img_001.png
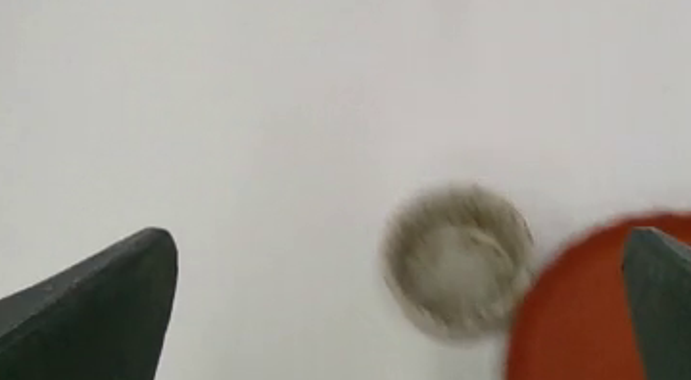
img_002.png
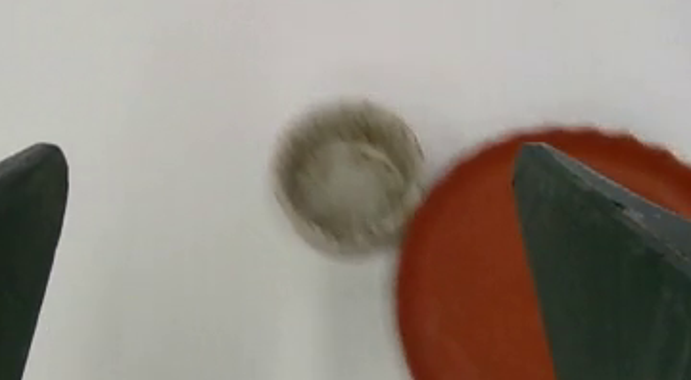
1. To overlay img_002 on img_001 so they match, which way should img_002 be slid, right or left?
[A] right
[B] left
A
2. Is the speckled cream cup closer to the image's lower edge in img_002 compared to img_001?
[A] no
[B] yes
A
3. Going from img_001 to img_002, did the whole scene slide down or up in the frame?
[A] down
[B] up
B
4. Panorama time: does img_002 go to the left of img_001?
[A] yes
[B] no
B
